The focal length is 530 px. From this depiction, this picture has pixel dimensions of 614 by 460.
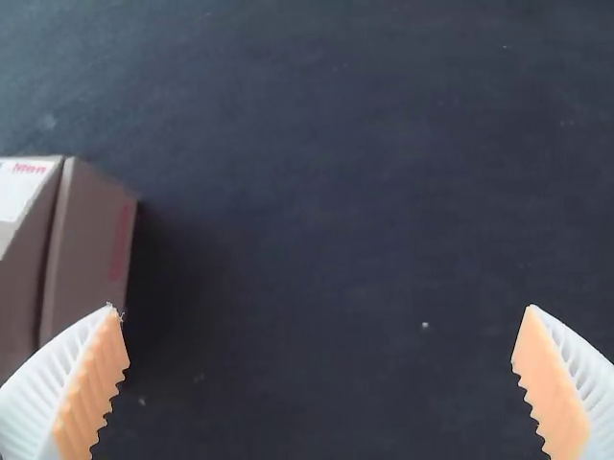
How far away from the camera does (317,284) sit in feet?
1.011

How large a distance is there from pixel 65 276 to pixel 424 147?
22.3 cm

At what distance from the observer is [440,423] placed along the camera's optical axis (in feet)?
0.934

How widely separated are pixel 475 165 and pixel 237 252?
156 mm

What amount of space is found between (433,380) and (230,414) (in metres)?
0.121

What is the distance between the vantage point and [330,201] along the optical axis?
0.317 metres

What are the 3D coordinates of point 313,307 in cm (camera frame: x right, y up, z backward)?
(-0.1, -3.8, -30.6)

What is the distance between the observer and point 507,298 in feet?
0.971

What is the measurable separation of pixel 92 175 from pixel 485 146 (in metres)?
0.237

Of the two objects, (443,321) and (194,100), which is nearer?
(443,321)

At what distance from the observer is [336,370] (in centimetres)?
29.7

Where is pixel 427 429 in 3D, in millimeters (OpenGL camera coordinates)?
(66, -110, -285)

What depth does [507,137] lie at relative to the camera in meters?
0.316

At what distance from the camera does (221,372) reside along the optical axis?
0.302m

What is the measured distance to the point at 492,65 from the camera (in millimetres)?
327

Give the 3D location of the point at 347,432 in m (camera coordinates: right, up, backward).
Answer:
(0.019, -0.111, -0.289)

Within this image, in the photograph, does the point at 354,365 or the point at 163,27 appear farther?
the point at 163,27

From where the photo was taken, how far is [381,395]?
0.292 metres

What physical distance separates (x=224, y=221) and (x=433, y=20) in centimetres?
20.3

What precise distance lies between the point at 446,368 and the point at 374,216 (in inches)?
3.95
